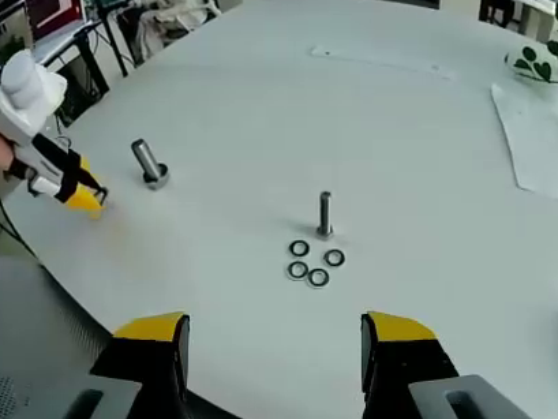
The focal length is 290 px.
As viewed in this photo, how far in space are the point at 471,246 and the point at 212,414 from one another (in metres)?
0.288

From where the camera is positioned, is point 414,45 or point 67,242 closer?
point 67,242

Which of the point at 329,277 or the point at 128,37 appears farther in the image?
the point at 128,37

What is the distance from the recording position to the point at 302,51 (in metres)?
0.545

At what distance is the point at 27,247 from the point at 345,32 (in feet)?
2.626

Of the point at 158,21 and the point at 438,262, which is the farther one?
the point at 158,21

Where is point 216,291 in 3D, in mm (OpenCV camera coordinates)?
(-57, 77, 256)

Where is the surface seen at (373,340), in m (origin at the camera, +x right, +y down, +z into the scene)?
(0.033, 0.046, 0.090)

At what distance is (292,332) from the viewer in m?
0.227

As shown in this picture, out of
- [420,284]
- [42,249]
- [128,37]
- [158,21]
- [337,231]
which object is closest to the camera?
[420,284]

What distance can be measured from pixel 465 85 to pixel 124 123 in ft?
2.112

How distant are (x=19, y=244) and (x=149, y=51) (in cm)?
247.6

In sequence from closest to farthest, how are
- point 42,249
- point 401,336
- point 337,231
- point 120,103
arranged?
1. point 401,336
2. point 337,231
3. point 42,249
4. point 120,103

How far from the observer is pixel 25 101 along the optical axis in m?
0.164

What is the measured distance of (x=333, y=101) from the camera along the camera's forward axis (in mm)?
413

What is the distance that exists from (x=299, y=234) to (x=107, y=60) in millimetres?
2529

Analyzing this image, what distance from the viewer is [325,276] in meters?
0.253

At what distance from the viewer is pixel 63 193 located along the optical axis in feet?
0.810

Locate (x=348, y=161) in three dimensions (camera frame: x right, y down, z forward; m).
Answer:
(0.083, -0.056, 0.334)

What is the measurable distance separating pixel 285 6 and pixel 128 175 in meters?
0.833

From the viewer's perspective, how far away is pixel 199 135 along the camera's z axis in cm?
40.3

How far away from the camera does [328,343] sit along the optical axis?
0.217 m

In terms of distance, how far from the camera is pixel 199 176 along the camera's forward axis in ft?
1.147
